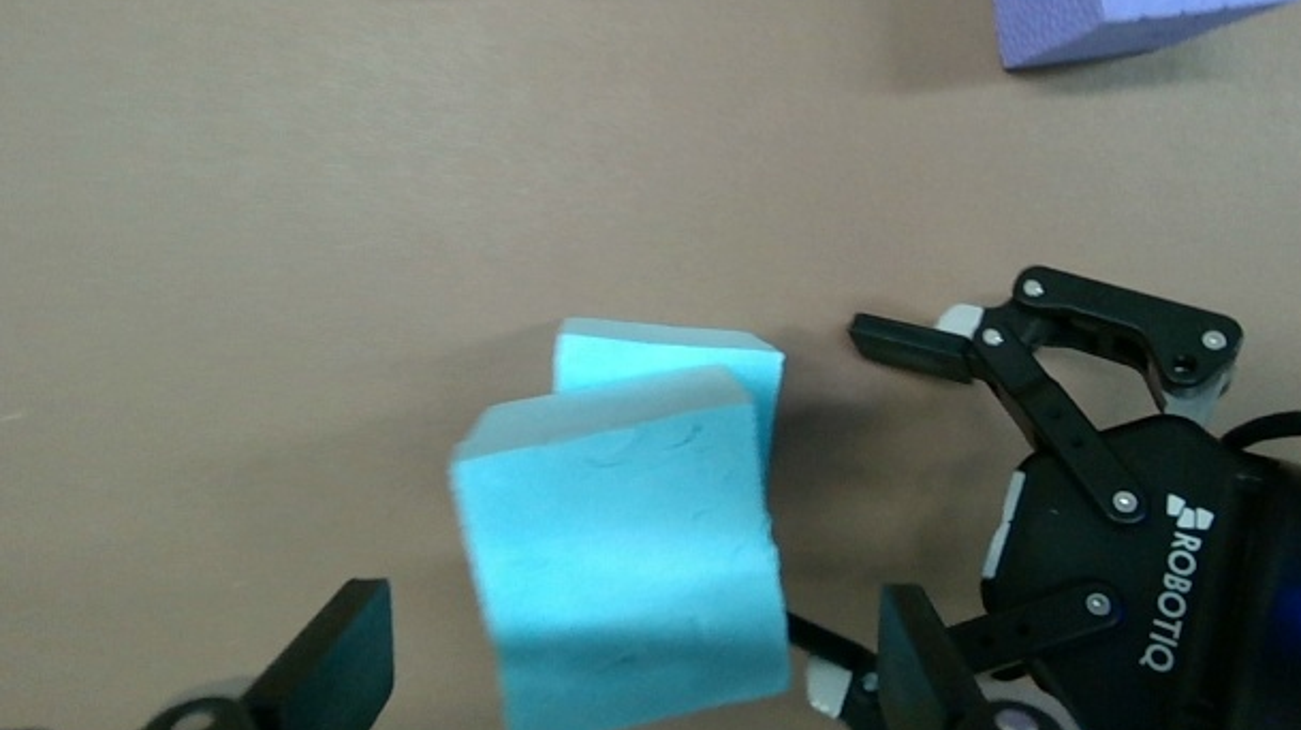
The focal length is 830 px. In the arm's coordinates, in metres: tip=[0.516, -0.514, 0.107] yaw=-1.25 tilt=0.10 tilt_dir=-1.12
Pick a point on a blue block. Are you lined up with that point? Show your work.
Blue block: at (624, 558)
Going straight down, the gripper lands at: (638, 601)
Error right in the picture: about -0.003 m
Error up in the picture: about 0.010 m
Picture right, in the arm's axes = (cos(yaw), sin(yaw)) = (cos(-1.25), sin(-1.25)) = (0.315, -0.949)
Picture up, in the arm's axes = (-sin(yaw), cos(yaw)) = (0.949, 0.315)
Move = error right * picture right + error up * picture up = -0.003 * (0.315, -0.949) + 0.010 * (0.949, 0.315) = (0.009, 0.006) m
Target = tip + move = (0.516, -0.514) + (0.009, 0.006) = (0.525, -0.508) m
Distance to move = sqrt(0.009^2 + 0.006^2) = 0.011 m
Lined up (within 0.02 m)? 0.011 < 0.02, so yes
